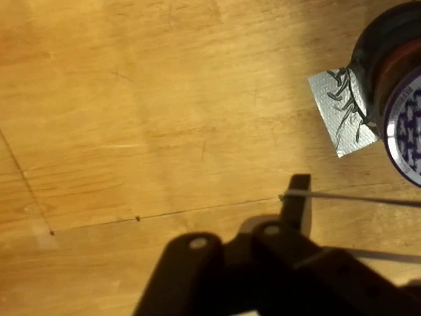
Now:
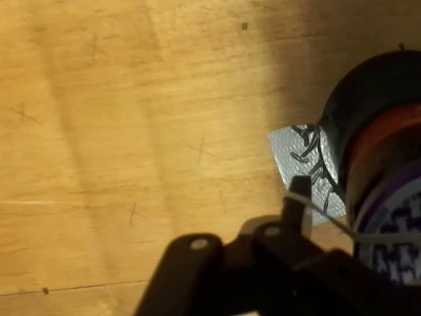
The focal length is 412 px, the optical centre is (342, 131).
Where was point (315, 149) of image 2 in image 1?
[347, 88]
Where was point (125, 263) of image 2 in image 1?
[199, 193]
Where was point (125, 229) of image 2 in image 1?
[198, 164]
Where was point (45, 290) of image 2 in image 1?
[138, 218]
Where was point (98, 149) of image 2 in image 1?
[175, 99]
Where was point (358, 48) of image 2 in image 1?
[377, 1]
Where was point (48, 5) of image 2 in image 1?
out of view
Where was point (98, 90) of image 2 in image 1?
[174, 50]
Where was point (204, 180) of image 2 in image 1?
[259, 120]
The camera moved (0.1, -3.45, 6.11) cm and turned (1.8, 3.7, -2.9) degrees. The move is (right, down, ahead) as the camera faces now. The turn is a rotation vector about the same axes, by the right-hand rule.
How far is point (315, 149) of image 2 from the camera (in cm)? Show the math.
Match in image 1: (347, 88)
Lens distortion: small
With the camera's turn undone = (347, 88) rotated by (-1.8, -3.7, 2.9) degrees = (322, 101)
Disparity in y = 101 - 149 = -48 px
Pixels from centre = 101 - 131 = -30 px
Depth = (focal length * move down - pixels from centre * move ahead) / disparity = (412 * (-3.45) - (-30) * 6.11) / (-48) = (-1421.4 - (-183.3)) / (-48) = -1238.1 / (-48) = 25.8 cm
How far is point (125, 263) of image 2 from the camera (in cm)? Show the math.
Match in image 1: (199, 193)
Lens distortion: small
With the camera's turn undone = (199, 193) rotated by (-1.8, -3.7, 2.9) degrees = (164, 200)
Disparity in y = 200 - 263 = -63 px
Pixels from centre = 200 - 131 = 69 px
Depth = (focal length * move down - pixels from centre * move ahead) / disparity = (412 * (-3.45) - 69 * 6.11) / (-63) = (-1421.4 - 421.59) / (-63) = -1842.99 / (-63) = 29.3 cm
